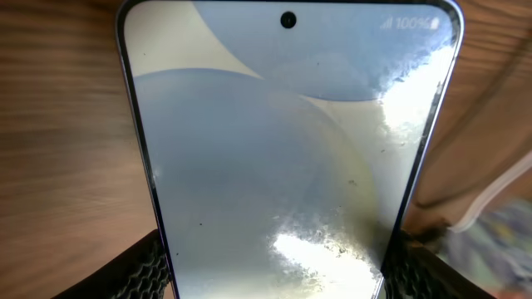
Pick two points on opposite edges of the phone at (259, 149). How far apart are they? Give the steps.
Physical size ≈ 7.9 cm
Opposite edges: (140, 149), (425, 149)
Size in the image = 425 − 140 = 285 px
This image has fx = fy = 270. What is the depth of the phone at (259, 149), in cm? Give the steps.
Distance = focal length × physical size ÷ size in the image = 270 × 7.9 ÷ 285 = 7.5 cm
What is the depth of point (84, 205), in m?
0.155
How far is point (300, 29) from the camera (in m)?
0.062
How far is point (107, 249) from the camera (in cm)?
18.6
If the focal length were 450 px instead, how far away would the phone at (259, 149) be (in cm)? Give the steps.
Distance = focal length × physical size ÷ size in the image = 450 × 7.9 ÷ 285 = 12.5 cm
